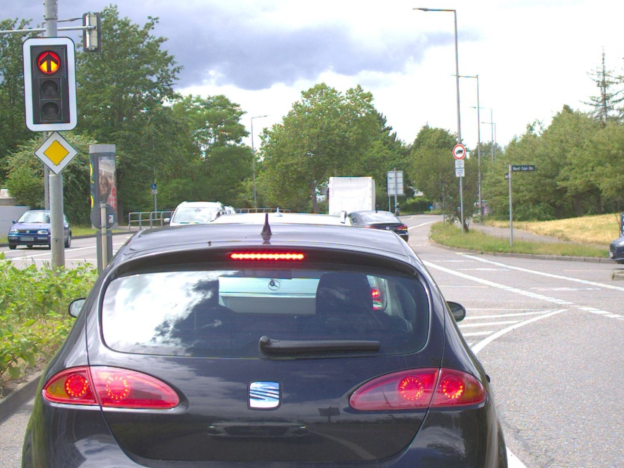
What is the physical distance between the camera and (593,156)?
79.2 m

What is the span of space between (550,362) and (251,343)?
10.0 meters

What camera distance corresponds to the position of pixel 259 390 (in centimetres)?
478

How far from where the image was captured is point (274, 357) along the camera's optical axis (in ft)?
17.8

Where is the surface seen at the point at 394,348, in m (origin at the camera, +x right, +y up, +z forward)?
(0.30, -0.41, 5.34)

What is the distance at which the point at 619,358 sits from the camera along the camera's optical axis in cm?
1557

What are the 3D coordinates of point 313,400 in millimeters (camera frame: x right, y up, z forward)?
(6, -538, 4793)

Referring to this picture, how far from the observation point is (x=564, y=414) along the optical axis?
11.2 metres

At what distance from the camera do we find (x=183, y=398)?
490 cm

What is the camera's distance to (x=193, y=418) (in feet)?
15.7

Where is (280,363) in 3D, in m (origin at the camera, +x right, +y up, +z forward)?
(-0.10, -0.42, 4.86)

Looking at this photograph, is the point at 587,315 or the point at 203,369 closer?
the point at 203,369

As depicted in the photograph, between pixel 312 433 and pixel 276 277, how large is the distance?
0.61 metres

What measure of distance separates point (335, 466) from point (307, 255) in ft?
2.76

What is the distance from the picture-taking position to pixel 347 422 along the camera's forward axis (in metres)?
4.78

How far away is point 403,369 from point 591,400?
7531 mm

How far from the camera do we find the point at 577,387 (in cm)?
1275

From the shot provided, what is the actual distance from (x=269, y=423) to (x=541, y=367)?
1010 centimetres

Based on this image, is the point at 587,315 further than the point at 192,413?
Yes

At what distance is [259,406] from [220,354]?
2.02 feet

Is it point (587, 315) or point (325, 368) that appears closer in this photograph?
point (325, 368)
